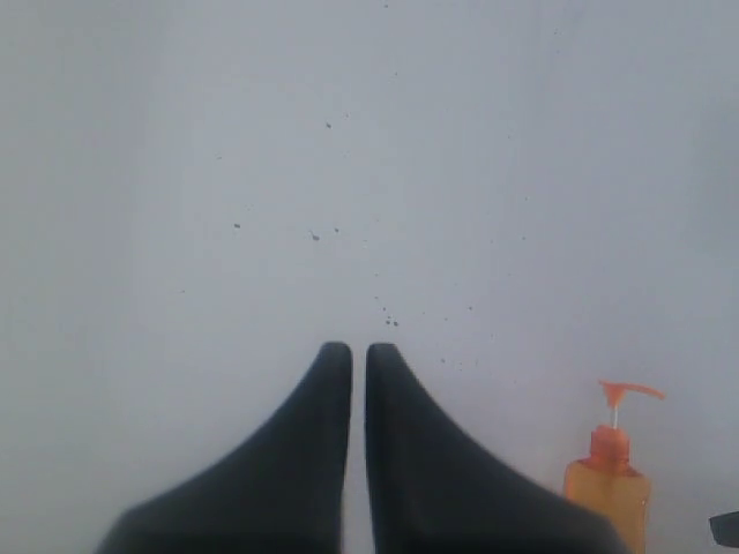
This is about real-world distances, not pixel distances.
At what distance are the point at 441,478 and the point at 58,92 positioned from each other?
70.1 centimetres

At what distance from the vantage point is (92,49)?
644mm

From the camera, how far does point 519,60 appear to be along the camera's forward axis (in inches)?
27.25

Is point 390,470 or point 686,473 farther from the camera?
point 686,473

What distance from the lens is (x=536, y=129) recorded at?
0.688 m

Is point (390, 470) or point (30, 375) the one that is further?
point (30, 375)

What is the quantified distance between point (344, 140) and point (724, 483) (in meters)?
0.593

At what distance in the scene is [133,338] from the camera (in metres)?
0.622

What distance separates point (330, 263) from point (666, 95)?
1.515 ft

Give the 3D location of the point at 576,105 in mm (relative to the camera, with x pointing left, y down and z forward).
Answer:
(-255, -178, 695)

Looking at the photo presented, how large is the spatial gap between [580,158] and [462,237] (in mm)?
176

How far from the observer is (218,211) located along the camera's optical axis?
64.1 centimetres

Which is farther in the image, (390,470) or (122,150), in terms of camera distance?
(122,150)

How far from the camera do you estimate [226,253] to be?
0.637 metres

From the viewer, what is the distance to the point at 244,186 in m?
0.646

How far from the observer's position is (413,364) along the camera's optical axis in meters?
0.646

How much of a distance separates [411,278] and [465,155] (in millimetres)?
162

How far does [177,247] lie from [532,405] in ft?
1.445

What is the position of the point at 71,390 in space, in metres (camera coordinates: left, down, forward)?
(0.317, 0.149, 0.615)

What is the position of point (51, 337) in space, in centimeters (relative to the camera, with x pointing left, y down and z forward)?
(33.9, 9.2, 61.6)

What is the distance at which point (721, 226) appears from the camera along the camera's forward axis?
2.269ft
